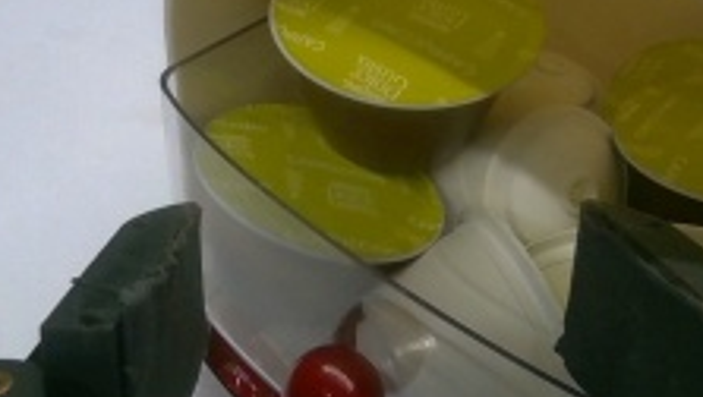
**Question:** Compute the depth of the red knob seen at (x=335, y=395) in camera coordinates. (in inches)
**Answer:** 3.6

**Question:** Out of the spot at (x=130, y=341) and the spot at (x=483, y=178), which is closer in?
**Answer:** spot at (x=130, y=341)

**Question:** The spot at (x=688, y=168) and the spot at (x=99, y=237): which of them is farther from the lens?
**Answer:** spot at (x=99, y=237)

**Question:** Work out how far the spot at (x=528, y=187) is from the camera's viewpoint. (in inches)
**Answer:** 5.5

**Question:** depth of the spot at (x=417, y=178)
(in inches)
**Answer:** 5.8

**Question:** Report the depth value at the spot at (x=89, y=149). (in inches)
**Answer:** 13.7

